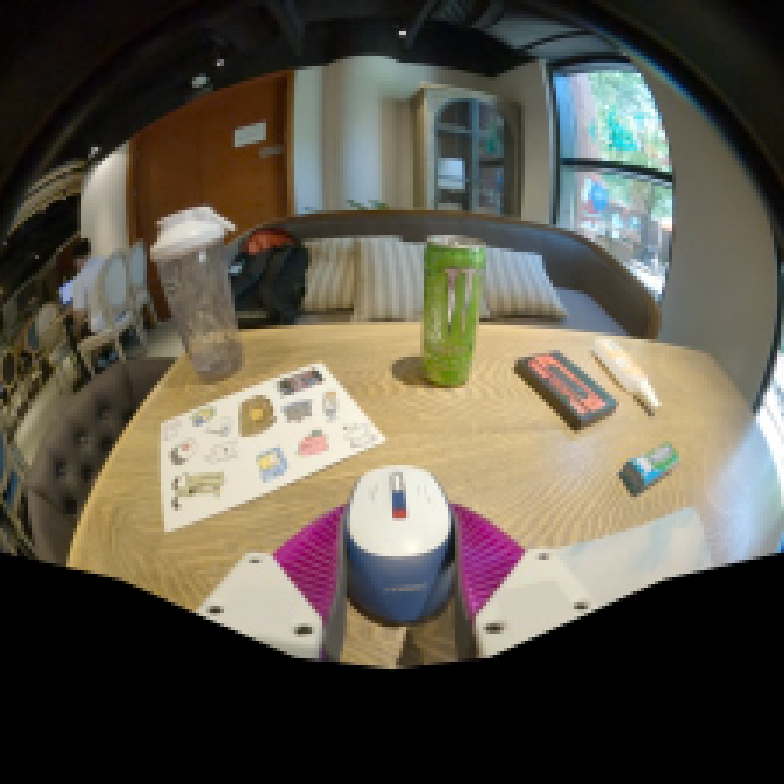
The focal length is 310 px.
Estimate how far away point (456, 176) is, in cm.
188.5
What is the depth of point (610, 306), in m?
1.037
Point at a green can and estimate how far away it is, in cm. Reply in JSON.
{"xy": [456, 264], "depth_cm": 24.9}
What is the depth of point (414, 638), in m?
0.137
